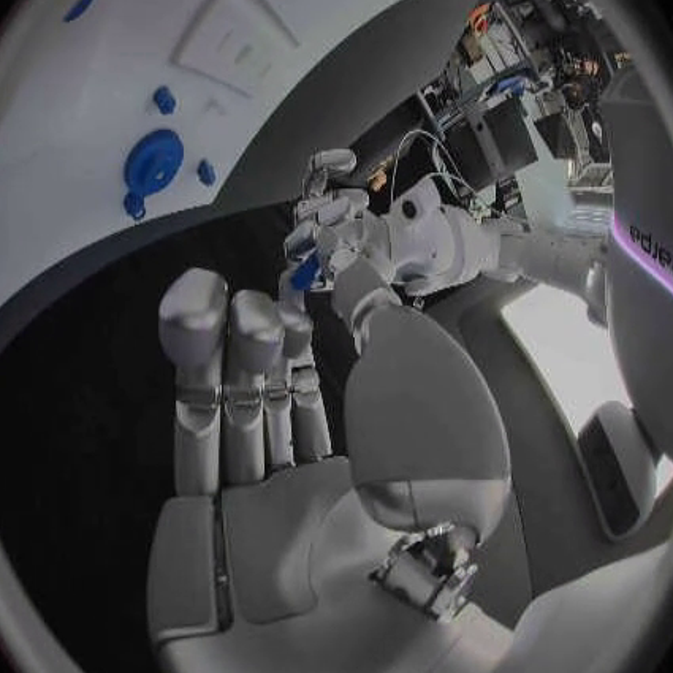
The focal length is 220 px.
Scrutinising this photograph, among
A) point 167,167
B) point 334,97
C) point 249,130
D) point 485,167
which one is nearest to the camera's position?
point 167,167

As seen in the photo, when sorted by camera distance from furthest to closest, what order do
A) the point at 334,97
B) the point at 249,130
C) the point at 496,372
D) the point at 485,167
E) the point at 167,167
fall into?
the point at 496,372, the point at 485,167, the point at 334,97, the point at 249,130, the point at 167,167

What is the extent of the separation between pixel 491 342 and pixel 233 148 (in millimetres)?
2228

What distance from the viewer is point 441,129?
0.801 metres

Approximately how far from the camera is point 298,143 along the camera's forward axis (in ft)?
1.149

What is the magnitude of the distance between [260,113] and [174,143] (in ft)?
0.410

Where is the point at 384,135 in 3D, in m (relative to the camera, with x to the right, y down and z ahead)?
(0.276, -0.914, 1.001)

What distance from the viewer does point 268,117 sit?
0.736 ft

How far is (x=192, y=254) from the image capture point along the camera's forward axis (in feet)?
2.196

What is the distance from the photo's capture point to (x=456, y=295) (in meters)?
2.485

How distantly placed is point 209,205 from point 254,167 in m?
0.092

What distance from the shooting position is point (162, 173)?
135 millimetres

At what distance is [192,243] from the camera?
2.231 ft

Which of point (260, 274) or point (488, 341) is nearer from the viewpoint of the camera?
point (260, 274)

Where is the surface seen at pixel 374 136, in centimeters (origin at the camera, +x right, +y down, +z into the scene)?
(22.2, -90.8, 101.1)

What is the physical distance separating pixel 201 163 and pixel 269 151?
150 millimetres

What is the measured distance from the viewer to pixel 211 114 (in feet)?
0.481

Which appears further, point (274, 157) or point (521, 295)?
point (521, 295)

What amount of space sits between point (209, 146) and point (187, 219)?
0.429ft

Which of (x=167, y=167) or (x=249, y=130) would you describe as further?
(x=249, y=130)

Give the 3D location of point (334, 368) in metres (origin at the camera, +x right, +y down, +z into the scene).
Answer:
(-0.010, 0.153, 1.287)

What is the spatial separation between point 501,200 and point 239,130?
9.501ft

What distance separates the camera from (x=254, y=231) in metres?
1.025
